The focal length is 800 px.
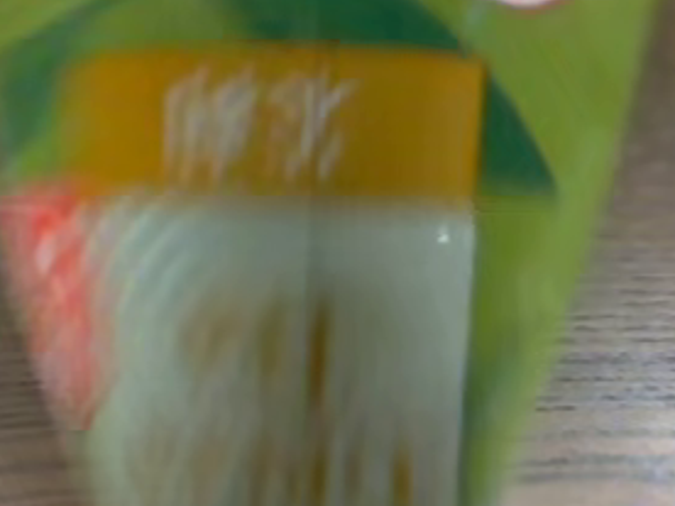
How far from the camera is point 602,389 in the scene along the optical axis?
143 millimetres

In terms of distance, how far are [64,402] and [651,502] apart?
0.364 ft

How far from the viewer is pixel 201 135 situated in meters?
0.095

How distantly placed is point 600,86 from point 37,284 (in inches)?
3.65

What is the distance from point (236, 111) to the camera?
9.6 cm

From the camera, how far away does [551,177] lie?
0.425ft

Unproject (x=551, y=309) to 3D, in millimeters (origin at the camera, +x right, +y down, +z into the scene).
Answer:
(36, 10, 136)

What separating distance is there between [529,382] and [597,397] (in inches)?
0.54

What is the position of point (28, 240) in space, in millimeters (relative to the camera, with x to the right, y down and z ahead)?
(-48, -2, 121)

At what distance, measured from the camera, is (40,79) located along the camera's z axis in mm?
113

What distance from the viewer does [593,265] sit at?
135 millimetres

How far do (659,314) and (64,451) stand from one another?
0.105 m

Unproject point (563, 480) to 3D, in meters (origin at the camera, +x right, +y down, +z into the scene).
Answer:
(0.042, 0.043, 0.147)

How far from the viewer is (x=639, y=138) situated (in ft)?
0.426

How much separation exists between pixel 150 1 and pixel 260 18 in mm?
15

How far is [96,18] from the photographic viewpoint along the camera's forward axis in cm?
11.1

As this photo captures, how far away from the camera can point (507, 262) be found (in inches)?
5.23
